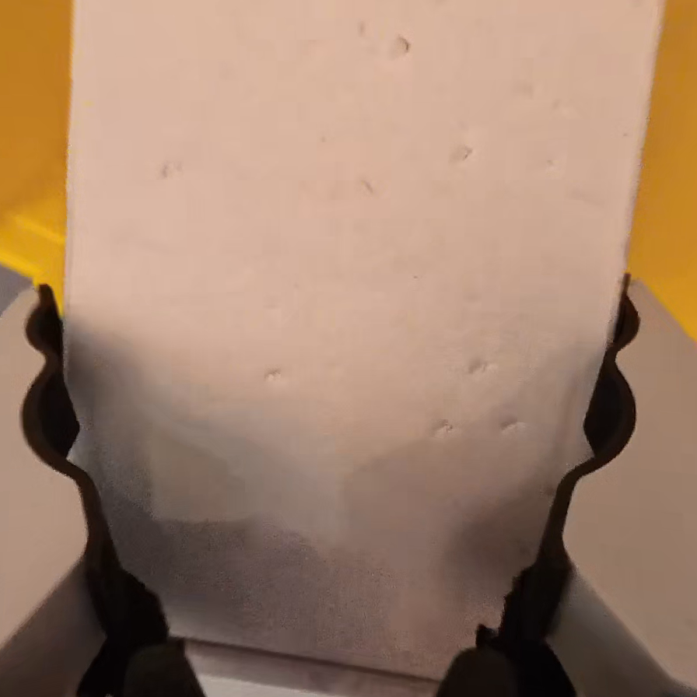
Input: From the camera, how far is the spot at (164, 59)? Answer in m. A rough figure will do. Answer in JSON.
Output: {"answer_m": 0.11}
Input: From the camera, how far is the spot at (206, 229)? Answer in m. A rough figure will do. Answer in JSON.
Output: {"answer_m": 0.11}
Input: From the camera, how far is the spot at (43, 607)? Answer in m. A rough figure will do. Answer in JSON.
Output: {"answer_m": 0.07}
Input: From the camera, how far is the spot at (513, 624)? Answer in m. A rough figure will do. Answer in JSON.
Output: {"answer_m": 0.12}
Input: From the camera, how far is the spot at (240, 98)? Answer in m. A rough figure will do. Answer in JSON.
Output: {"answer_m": 0.11}
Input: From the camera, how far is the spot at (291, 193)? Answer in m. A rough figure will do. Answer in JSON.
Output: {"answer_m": 0.11}
